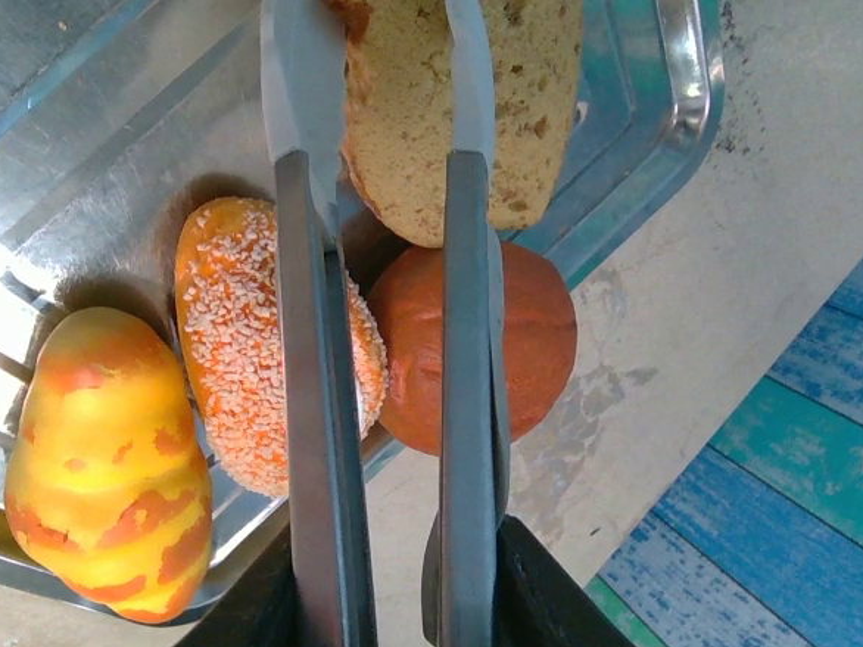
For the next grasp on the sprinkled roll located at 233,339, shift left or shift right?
Left
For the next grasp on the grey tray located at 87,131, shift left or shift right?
Left
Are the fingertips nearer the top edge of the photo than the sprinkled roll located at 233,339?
No
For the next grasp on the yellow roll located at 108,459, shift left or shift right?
Left
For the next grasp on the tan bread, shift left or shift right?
Right
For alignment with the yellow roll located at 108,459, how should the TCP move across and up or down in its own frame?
Left: 8.7 cm, down: 3.4 cm
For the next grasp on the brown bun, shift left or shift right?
Right
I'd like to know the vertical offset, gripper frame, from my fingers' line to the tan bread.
Up: 6.1 cm
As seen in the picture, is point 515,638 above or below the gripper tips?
Below
